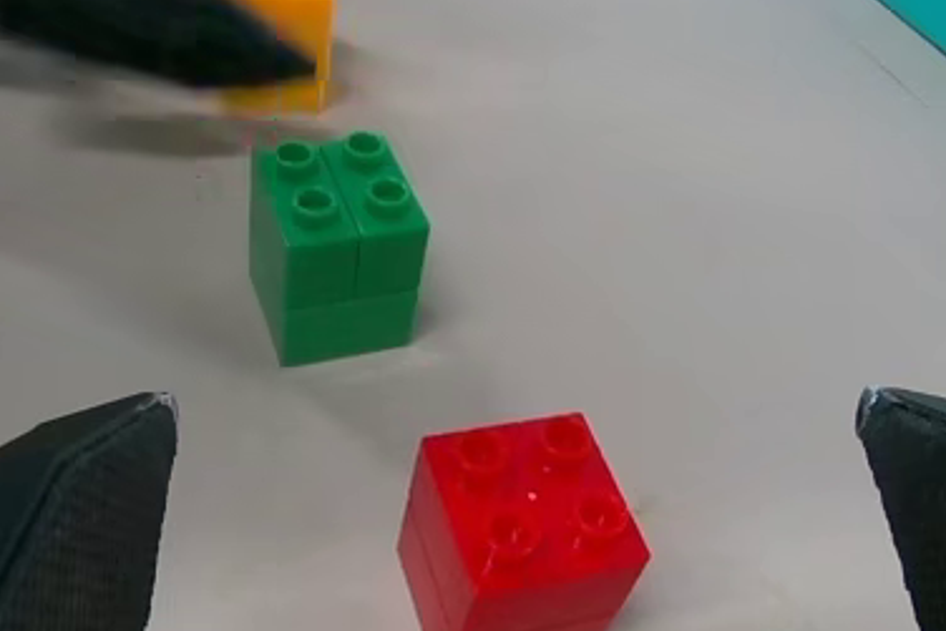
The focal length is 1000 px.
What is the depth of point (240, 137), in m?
0.270
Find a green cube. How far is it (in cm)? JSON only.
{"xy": [338, 247], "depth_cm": 20.1}
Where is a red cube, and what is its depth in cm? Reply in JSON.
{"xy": [517, 546], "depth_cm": 15.5}
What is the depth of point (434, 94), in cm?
29.6
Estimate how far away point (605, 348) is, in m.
0.239
